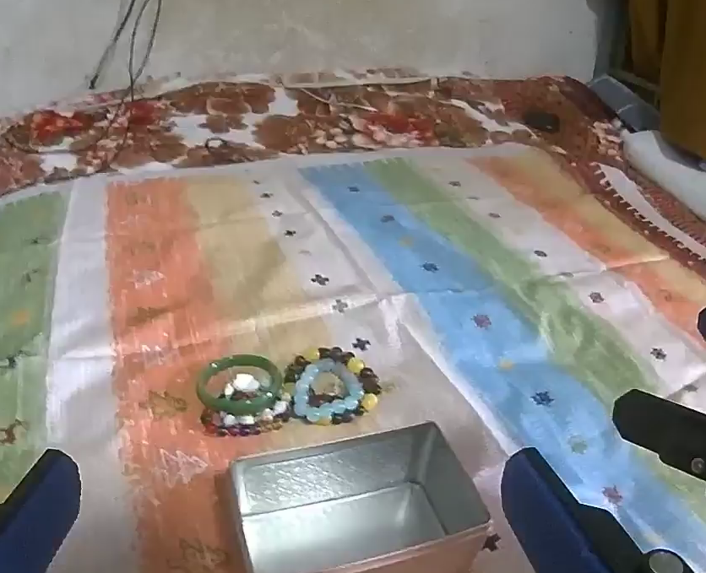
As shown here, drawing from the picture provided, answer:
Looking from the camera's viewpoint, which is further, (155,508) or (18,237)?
(18,237)

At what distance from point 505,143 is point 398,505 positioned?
888 mm

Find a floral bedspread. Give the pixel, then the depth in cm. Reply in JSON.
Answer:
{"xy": [282, 110], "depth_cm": 100.6}

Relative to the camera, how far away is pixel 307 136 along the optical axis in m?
0.965

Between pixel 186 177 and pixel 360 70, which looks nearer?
pixel 186 177

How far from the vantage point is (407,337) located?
0.509m

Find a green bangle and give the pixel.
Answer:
[241, 386]

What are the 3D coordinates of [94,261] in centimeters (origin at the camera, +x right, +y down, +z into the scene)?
(-30.7, -3.3, 56.5)

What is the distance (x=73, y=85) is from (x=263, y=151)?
0.477 meters

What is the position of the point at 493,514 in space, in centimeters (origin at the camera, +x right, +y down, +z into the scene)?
(10.5, 16.1, 33.8)

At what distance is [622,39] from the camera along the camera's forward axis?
1.244 meters

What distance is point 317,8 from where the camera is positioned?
1.038 metres

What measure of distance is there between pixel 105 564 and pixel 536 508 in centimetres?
29.6

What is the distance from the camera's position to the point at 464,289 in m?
0.592

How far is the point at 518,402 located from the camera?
449 millimetres

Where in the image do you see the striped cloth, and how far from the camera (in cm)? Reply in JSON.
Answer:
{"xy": [494, 278], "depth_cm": 62.1}

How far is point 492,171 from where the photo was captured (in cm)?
93.5

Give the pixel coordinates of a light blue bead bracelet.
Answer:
(325,395)

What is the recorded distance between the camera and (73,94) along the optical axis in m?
0.951

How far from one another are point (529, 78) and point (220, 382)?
1.188 metres

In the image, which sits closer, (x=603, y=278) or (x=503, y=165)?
(x=603, y=278)
